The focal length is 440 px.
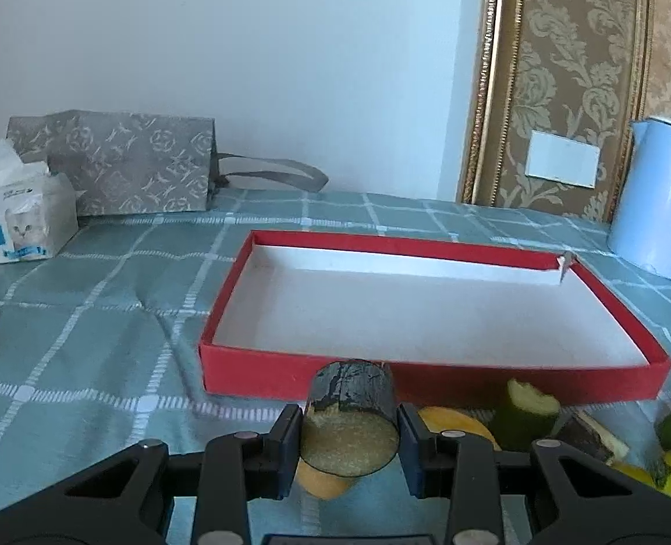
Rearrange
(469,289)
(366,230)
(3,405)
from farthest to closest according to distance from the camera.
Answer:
(366,230) → (469,289) → (3,405)

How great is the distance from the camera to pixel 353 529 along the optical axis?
0.163 metres

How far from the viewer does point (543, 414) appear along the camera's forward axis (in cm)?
19.3

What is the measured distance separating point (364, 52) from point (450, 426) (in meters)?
0.739

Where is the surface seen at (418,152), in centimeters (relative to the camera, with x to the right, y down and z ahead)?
(16.2, -24.0, 82.8)

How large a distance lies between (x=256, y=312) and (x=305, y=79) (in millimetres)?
584

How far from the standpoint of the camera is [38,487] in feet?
0.508

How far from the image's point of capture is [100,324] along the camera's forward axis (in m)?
0.287

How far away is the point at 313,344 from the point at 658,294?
0.458 m

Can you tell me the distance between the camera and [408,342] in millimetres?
300

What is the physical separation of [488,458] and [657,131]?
0.644 m

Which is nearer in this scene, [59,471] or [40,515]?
[40,515]

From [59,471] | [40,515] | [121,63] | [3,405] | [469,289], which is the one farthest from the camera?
[121,63]

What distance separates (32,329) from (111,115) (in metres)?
0.308

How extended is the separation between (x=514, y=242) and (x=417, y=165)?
1.160 ft

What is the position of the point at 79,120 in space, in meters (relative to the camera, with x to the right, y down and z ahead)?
(-0.321, -0.197, 0.456)

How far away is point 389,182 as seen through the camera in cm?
84.9

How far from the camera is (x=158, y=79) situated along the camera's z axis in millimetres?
721

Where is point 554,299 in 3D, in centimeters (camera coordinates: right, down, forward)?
(21.1, 2.3, 38.3)

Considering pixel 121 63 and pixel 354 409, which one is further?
pixel 121 63

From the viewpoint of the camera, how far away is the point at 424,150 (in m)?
0.828

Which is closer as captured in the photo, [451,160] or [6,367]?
[6,367]

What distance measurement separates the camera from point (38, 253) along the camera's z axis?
375mm
